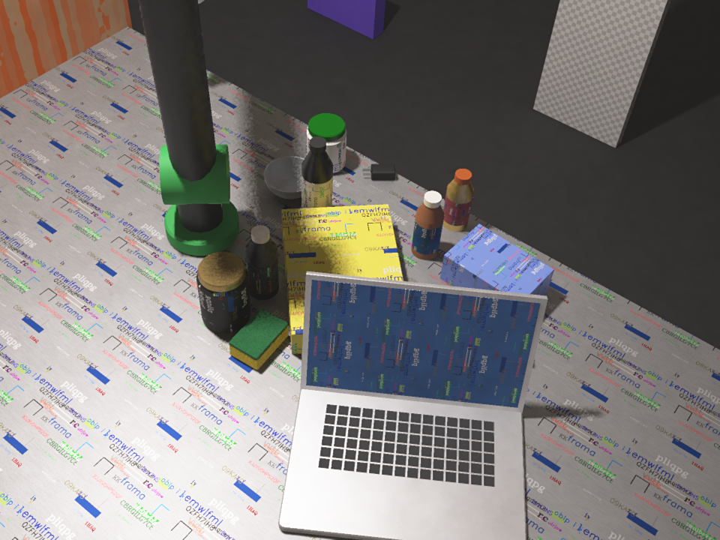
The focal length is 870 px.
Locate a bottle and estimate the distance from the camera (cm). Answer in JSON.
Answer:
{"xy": [458, 201], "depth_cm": 158.8}

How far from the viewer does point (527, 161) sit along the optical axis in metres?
2.807

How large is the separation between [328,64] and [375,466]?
2082mm

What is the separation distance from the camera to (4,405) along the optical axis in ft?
4.432

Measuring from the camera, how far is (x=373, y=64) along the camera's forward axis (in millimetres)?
3113

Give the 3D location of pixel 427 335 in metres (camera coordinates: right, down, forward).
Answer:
(0.101, 0.099, 1.310)

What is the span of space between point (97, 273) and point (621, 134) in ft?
6.264

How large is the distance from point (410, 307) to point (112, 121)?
87.0 cm

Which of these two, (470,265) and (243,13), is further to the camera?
(243,13)

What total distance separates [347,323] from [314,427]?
0.563 ft

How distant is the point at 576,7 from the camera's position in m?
2.650

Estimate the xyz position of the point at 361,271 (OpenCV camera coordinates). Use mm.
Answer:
(3, 3, 1496)

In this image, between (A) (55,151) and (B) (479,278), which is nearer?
(B) (479,278)

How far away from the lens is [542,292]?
153.0cm

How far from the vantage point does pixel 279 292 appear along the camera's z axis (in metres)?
1.528

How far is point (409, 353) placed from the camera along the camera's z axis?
133.0 centimetres

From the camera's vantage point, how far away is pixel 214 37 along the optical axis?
10.418 ft

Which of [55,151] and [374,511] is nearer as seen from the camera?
[374,511]
